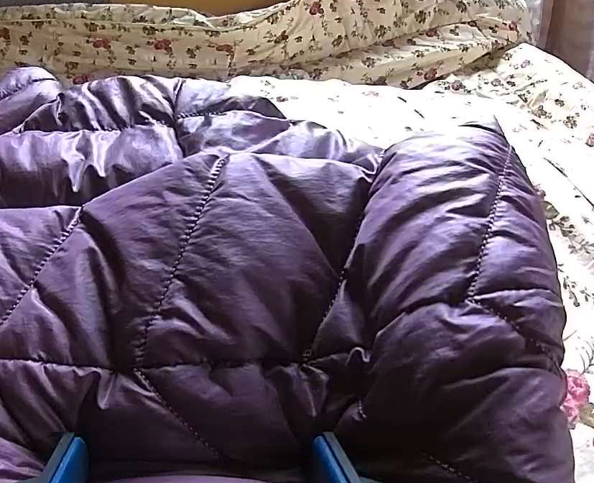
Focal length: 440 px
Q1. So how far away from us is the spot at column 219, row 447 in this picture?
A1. 93 mm

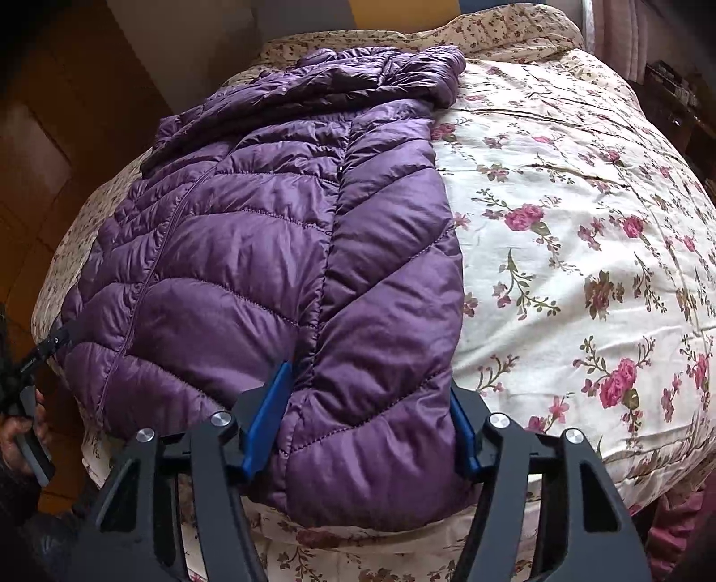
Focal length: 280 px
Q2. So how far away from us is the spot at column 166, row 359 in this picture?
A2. 123 mm

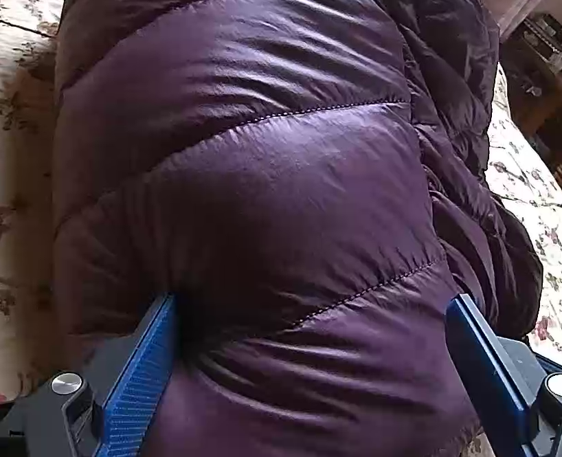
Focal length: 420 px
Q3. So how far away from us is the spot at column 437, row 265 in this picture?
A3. 122 mm

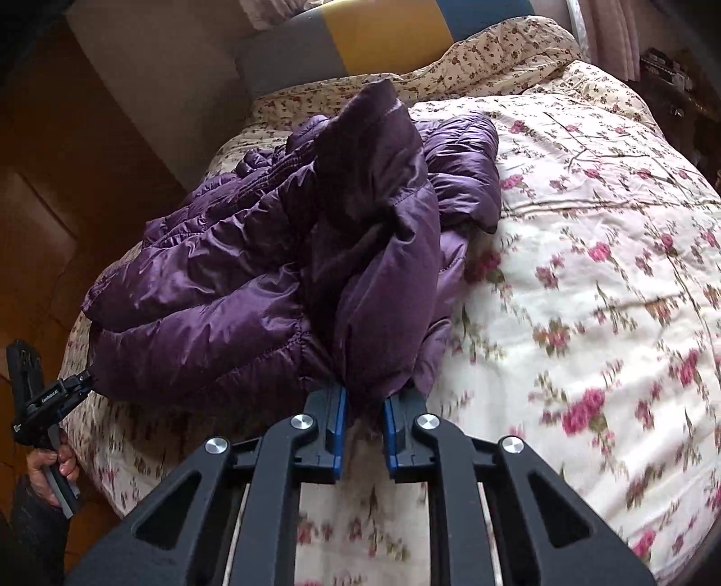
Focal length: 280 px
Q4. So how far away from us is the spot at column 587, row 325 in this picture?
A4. 135 mm

